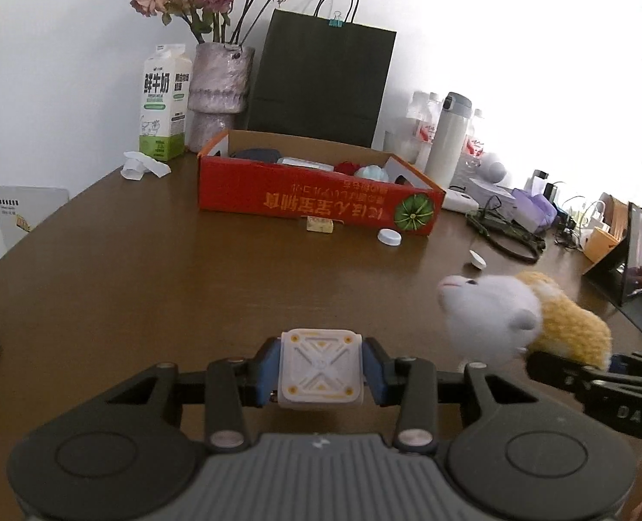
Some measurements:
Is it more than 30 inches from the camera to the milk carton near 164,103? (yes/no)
no
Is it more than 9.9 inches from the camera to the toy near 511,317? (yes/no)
no
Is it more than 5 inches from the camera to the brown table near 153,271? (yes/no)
yes
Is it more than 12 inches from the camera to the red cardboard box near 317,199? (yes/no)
yes
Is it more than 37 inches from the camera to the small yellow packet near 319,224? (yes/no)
no
